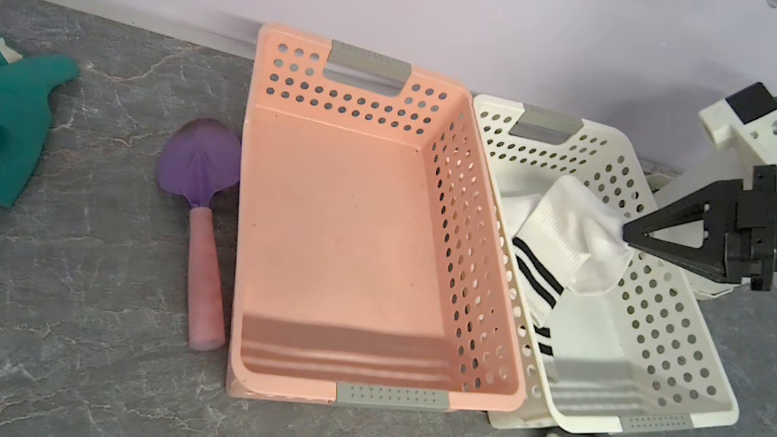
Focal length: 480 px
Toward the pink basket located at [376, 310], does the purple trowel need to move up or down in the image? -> down
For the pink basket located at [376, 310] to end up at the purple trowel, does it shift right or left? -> left
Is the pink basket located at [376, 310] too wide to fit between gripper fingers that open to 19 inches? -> no
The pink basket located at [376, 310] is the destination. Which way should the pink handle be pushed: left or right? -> right
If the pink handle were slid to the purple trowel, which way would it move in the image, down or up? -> up
